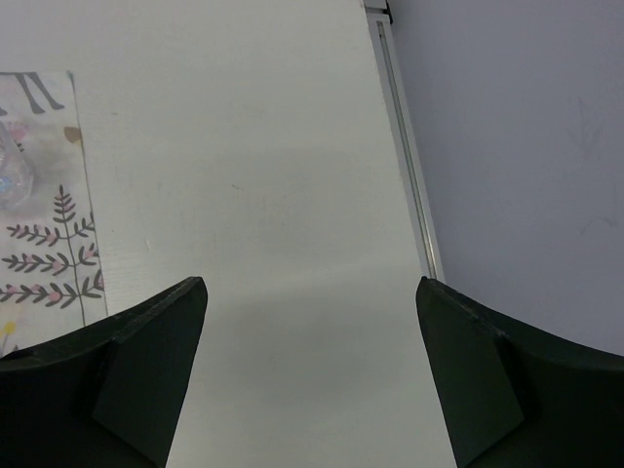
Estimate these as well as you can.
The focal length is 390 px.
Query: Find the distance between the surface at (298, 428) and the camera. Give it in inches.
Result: 13 in
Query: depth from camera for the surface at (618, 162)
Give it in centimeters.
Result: 29 cm
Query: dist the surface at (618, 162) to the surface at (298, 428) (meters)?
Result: 0.33 m
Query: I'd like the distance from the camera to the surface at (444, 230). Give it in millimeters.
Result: 439 mm
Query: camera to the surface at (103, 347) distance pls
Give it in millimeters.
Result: 80 mm
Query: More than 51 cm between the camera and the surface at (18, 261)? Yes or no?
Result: No
